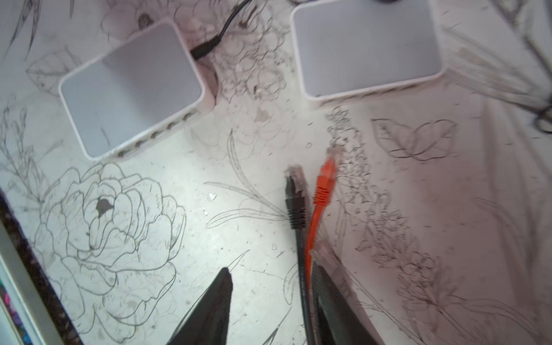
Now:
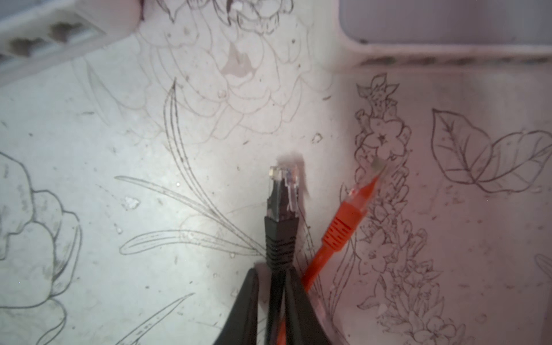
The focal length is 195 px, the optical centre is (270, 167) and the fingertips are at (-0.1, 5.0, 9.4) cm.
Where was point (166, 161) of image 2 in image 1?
[229, 170]
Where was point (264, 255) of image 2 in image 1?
[288, 219]
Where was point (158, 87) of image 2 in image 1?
[224, 133]
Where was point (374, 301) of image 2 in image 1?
[366, 244]
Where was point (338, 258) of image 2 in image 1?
[335, 216]
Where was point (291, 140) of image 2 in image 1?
[294, 149]
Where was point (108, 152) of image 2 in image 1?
[200, 170]
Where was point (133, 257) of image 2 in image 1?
[214, 229]
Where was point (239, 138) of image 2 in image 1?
[266, 152]
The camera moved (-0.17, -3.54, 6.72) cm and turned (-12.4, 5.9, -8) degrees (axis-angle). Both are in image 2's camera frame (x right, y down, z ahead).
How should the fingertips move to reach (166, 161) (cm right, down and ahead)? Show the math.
Match in image 1: (229, 170)
Lens distortion: small
Corrected for the turn = (229, 170) rotated by (12.4, -5.9, 8) degrees = (209, 119)
Shift in x = 209 - 166 = 43 px
Pixels from centre = 209 - 270 = -61 px
Depth = (focal length * move right - pixels from centre * move ahead) / shift = (195 * (-0.17) - (-61) * 6.72) / 43 = (-33.15 - (-409.92)) / 43 = 376.77 / 43 = 8.8 cm
Right of the camera = (x - centre x) * depth / focal length = (166 - 270) * 8.8 / 195 = -4.7 cm
Down from the camera = (y - centre y) * depth / focal length = (161 - 167) * 8.8 / 195 = -0.3 cm
From the fingertips = (right, down, depth) - fingertips = (-4.7, -0.3, 8.8) - (-0.1, 5.0, 9.4) = (-4.6, -5.3, -0.6) cm
Is that point where the fingertips would close? no
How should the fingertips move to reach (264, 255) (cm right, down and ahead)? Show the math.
Match in image 1: (288, 219)
Lens distortion: small
Corrected for the turn = (288, 219) rotated by (12.4, -5.9, 8) degrees = (263, 176)
Shift in y = 176 - 255 = -79 px
Pixels from centre = 176 - 167 = 9 px
Depth = (focal length * move down - pixels from centre * move ahead) / shift = (195 * (-3.54) - 9 * 6.72) / (-79) = (-690.3 - 60.48) / (-79) = -750.78 / (-79) = 9.5 cm
Right of the camera: about -0.3 cm
Down from the camera: about 4.0 cm
From the fingertips = (right, down, depth) - fingertips = (-0.3, 4.0, 9.5) - (-0.1, 5.0, 9.4) = (-0.2, -1.0, 0.1) cm
Is that point where the fingertips would close? maybe
